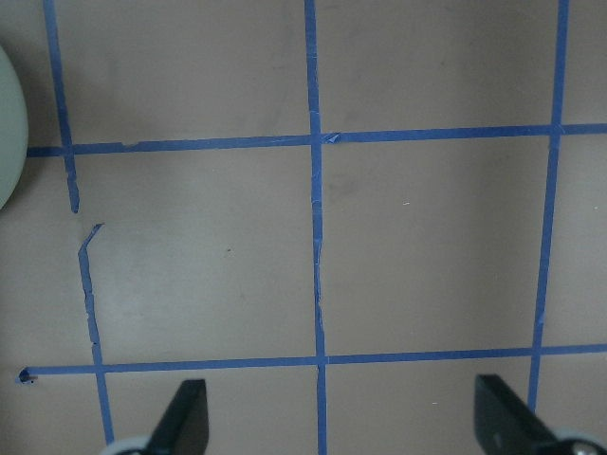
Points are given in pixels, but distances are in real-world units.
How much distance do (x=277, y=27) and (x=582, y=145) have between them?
1.045 ft

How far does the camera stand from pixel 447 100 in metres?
0.422

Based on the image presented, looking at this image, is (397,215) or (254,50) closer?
(254,50)

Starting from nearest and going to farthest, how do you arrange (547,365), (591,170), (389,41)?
(389,41), (591,170), (547,365)

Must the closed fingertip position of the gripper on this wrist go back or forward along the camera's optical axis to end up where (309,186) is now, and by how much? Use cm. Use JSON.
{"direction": "forward", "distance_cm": 27.8}

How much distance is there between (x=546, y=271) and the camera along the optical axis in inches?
18.15

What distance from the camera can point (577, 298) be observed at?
1.535 feet

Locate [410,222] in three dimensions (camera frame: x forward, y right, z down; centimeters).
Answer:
(44.7, 10.7, -0.7)

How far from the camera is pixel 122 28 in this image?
406 millimetres

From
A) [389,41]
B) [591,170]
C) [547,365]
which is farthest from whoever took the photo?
[547,365]

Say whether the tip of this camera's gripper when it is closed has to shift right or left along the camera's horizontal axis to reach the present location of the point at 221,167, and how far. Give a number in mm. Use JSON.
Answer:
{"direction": "left", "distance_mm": 94}

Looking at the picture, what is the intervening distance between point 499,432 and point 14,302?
49.4 cm

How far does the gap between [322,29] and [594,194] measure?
316 mm

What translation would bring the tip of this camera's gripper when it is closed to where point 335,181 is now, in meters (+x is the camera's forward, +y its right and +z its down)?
(0.277, 0.018, -0.105)

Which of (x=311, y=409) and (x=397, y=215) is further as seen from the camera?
(x=311, y=409)

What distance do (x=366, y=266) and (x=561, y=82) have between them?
0.848 ft

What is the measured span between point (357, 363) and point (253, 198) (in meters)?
0.212

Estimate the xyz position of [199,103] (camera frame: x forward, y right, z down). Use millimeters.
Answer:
(421, -101, -120)

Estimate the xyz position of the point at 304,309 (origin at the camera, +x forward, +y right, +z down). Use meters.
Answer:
(0.467, 0.000, 0.085)

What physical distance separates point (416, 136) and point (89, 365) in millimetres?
422

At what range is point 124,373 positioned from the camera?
48.2 cm

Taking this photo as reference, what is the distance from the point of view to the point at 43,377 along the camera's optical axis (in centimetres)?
48.1

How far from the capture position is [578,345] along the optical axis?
0.480 meters

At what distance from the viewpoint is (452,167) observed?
0.436 metres

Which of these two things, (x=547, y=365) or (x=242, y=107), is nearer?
(x=242, y=107)

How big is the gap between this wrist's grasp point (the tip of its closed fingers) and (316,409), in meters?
0.363

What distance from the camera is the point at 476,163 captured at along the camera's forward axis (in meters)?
0.436
